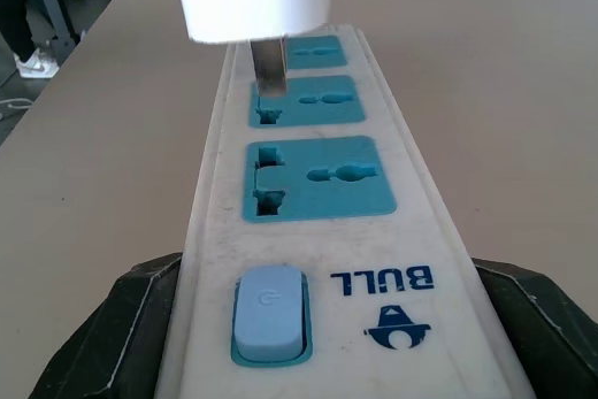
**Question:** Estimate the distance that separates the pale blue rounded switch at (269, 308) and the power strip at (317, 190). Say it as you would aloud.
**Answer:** Four centimetres

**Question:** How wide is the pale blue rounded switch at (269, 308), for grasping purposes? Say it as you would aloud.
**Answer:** One centimetre

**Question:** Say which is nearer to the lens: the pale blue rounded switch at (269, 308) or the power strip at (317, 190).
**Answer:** The pale blue rounded switch

